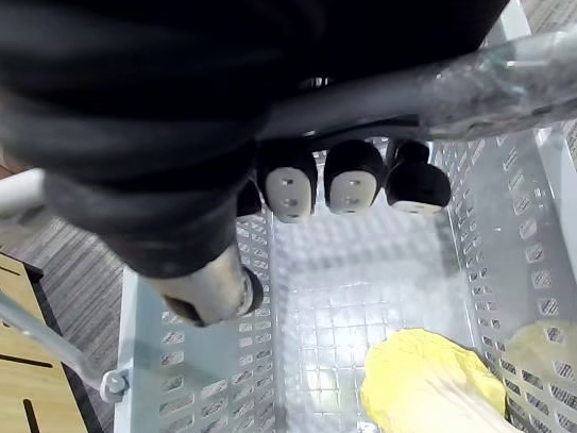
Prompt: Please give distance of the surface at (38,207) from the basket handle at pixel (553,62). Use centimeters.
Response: approx. 13.2 centimeters

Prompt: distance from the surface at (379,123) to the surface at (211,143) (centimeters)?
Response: approx. 4.4 centimeters

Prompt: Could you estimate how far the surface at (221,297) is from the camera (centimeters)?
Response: approx. 8.8 centimeters

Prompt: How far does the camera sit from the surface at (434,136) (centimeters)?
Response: approx. 8.0 centimeters

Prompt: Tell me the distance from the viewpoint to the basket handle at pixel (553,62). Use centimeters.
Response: approx. 6.2 centimeters

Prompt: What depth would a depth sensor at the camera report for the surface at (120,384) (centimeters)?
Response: approx. 19.0 centimeters

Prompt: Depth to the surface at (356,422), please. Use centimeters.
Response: approx. 31.4 centimeters

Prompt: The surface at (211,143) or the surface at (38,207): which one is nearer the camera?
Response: the surface at (211,143)

